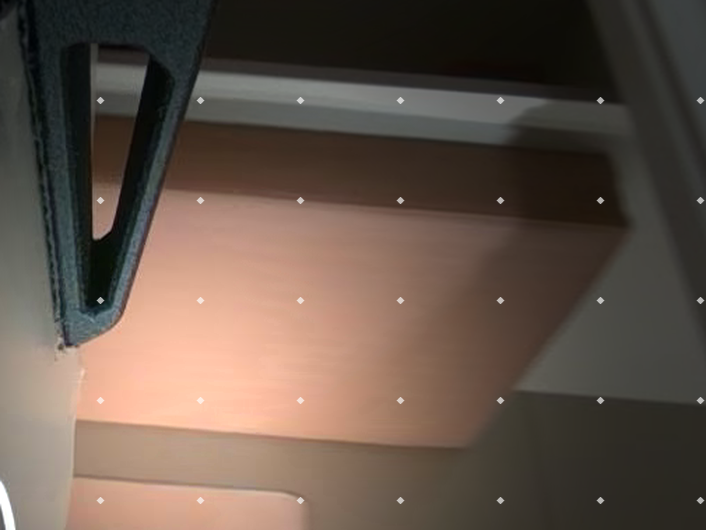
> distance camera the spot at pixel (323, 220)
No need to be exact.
Relative to the camera, the spot at pixel (323, 220) sits at a depth of 80 cm.
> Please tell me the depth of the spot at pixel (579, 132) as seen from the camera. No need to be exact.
Along the camera's viewing axis, the spot at pixel (579, 132) is 87 cm out.
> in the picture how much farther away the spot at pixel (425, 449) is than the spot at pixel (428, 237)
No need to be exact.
The additional distance from the camera to the spot at pixel (425, 449), beyond the spot at pixel (428, 237), is 36 cm.
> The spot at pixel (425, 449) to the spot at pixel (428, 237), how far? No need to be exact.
The segment joining the spot at pixel (425, 449) and the spot at pixel (428, 237) has a length of 44 cm.
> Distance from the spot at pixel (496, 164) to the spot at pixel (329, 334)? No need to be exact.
Taking depth into account, the spot at pixel (329, 334) and the spot at pixel (496, 164) are 24 cm apart.
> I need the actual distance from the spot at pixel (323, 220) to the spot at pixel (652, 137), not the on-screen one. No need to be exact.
Measured point to point, the spot at pixel (323, 220) and the spot at pixel (652, 137) are 26 cm apart.
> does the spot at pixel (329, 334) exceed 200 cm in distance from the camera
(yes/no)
no
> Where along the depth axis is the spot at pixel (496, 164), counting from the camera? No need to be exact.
The camera sees the spot at pixel (496, 164) at a depth of 86 cm.
